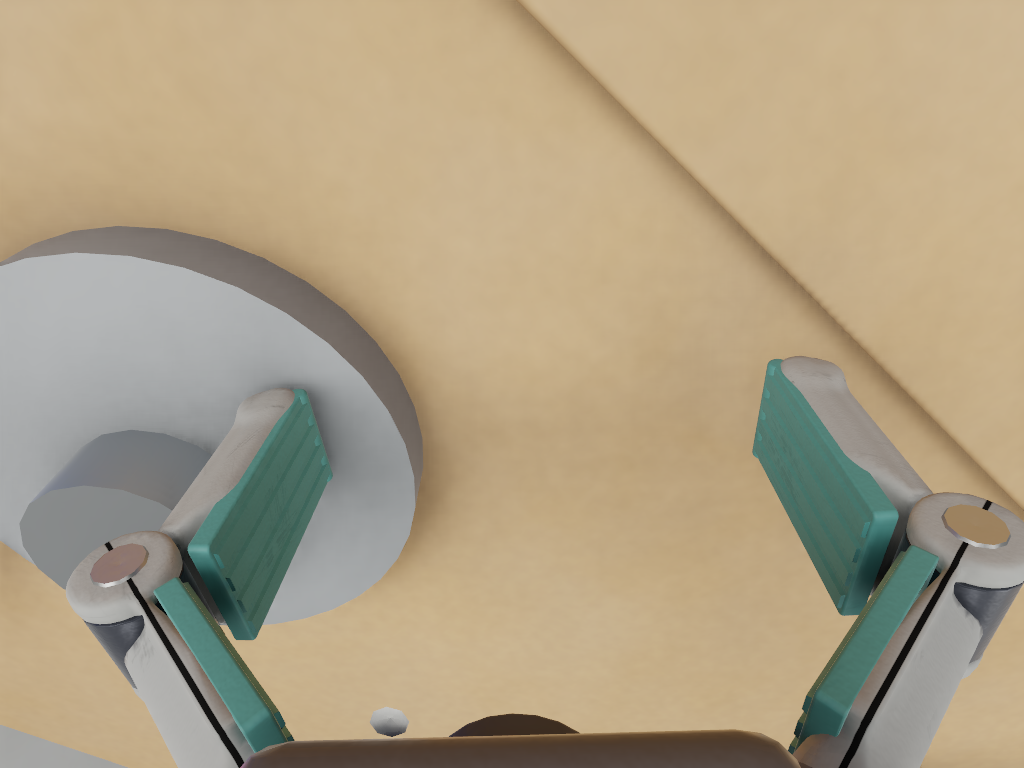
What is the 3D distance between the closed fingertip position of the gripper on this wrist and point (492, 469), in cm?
4.1

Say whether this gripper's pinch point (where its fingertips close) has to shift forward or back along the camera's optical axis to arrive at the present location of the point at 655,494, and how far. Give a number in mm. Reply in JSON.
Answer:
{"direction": "forward", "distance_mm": 41}

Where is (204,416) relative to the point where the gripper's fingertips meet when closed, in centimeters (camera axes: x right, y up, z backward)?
(-7.2, 0.0, 0.0)

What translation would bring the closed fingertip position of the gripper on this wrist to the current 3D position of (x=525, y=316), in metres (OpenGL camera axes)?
(-0.002, 0.023, -0.010)

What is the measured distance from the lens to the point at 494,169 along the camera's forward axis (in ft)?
0.42

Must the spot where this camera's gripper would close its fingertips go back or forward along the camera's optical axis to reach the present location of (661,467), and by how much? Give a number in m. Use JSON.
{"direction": "forward", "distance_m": 0.035}

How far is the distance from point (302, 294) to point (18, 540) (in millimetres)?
105

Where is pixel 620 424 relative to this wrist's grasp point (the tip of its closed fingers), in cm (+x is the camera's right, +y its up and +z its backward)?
(2.4, -0.3, -2.7)

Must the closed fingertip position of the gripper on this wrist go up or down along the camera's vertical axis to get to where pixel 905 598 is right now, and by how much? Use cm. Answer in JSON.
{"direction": "down", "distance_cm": 2.0}

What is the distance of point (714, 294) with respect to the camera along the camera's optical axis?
14.2 centimetres

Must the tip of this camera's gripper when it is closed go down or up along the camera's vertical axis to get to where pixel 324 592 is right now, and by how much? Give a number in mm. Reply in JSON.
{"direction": "down", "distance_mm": 51}

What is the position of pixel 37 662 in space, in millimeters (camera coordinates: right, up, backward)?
(-175, -103, -228)

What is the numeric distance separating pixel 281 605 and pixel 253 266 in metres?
0.10

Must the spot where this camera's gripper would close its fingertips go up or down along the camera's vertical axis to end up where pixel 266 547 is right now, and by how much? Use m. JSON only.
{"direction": "down", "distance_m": 0.022}

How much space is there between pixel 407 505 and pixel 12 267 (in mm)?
97

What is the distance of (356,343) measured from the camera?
14.2cm

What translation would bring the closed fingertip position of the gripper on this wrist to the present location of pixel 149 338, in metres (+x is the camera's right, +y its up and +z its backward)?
(-0.078, 0.017, 0.010)

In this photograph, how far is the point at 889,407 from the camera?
0.16 metres

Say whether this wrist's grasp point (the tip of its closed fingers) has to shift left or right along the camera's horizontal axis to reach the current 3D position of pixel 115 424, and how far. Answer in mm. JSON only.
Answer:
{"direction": "left", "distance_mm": 93}

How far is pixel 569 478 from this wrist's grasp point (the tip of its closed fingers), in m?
0.04
